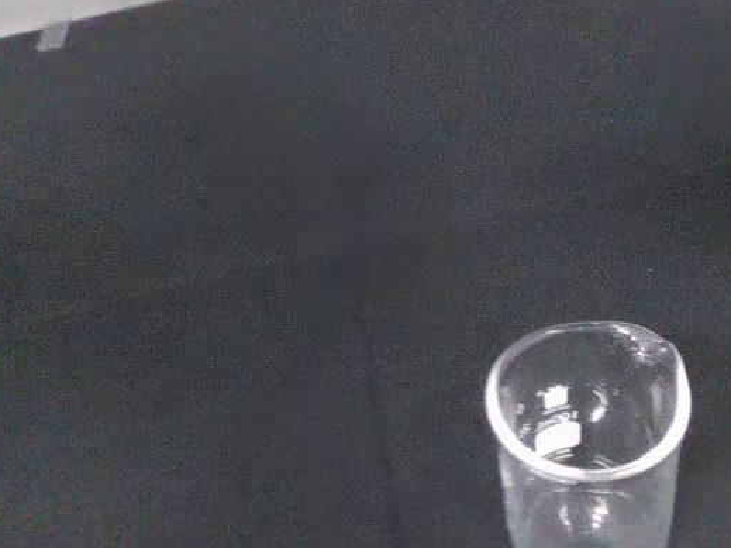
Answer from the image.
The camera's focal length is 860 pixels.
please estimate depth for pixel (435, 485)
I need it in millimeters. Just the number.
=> 317
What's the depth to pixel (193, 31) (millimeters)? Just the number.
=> 622
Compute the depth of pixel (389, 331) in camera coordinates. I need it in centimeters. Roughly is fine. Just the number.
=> 38
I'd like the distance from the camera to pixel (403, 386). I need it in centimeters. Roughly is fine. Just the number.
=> 35
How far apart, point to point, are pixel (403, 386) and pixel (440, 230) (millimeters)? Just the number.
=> 98
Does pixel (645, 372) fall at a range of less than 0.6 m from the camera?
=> Yes.
